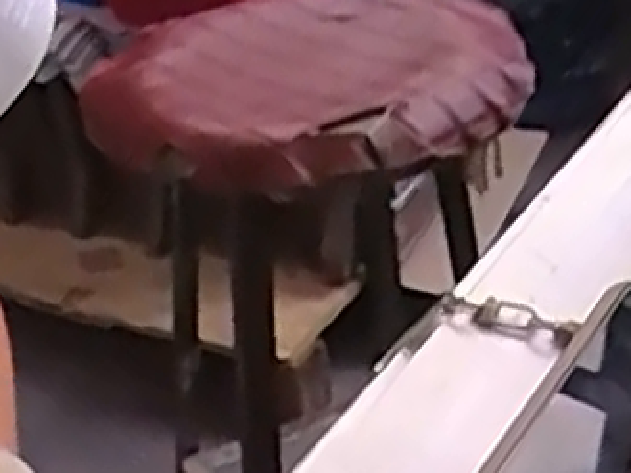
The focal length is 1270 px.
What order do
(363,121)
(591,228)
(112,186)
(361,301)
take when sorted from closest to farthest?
1. (591,228)
2. (363,121)
3. (361,301)
4. (112,186)

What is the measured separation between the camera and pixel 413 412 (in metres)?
0.484

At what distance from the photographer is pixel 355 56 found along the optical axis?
1.038 meters

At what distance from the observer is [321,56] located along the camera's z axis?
3.478ft

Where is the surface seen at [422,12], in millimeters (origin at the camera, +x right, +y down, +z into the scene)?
(91, -190, 1083)

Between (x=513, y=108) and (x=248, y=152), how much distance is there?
0.695 feet

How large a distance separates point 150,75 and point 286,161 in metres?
0.193

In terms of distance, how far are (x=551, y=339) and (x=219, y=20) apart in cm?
75.5

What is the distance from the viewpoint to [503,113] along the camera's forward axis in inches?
38.29

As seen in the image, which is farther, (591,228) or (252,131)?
(252,131)

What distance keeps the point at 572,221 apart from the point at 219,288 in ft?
2.650

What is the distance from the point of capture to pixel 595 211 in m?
0.632

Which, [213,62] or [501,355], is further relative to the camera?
[213,62]

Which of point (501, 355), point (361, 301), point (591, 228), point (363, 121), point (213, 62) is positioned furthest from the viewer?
point (361, 301)

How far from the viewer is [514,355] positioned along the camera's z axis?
0.465 metres

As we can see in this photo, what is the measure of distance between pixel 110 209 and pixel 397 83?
0.867m

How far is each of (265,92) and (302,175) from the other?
0.111 meters

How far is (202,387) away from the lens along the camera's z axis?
129.4 centimetres

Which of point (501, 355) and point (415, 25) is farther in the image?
point (415, 25)

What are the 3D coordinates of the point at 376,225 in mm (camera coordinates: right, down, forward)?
(64, -12, 1351)

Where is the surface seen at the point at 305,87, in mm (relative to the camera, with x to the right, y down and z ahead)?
(-8, -118, 1007)

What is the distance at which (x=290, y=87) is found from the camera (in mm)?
1006

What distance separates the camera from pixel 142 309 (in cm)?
174.8
